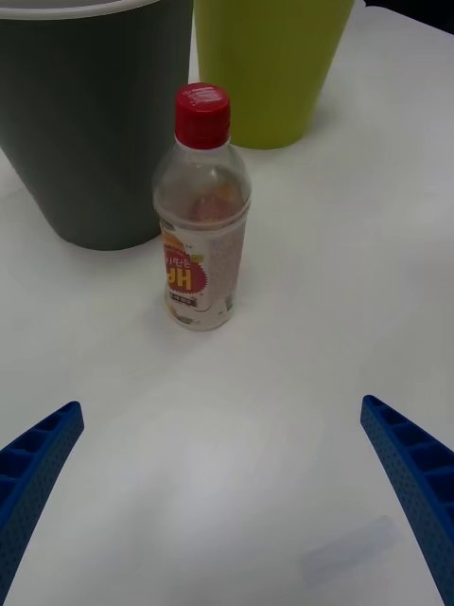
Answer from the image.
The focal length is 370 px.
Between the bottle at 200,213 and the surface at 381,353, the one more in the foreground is the bottle at 200,213.
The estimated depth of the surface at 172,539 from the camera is 0.27 metres.
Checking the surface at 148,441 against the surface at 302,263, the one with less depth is the surface at 148,441.
